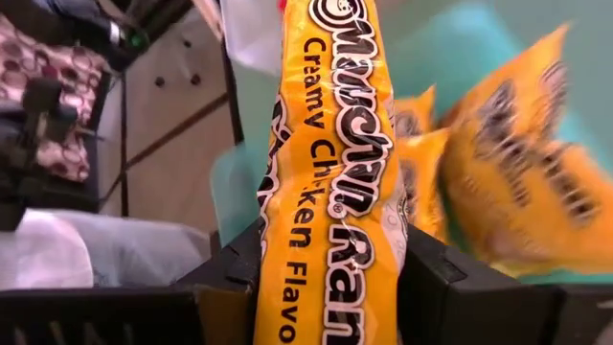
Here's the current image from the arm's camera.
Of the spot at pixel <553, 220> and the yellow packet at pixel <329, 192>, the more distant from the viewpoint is the spot at pixel <553, 220>.
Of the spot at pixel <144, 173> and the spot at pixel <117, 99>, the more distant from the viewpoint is the spot at pixel <117, 99>.
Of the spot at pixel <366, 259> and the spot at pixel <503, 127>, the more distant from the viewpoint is the spot at pixel <503, 127>.
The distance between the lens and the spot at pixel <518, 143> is 5.9 in.
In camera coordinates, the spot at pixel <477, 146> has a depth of 6.5 in.
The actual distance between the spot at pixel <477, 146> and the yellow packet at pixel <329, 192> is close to 5.3 in.
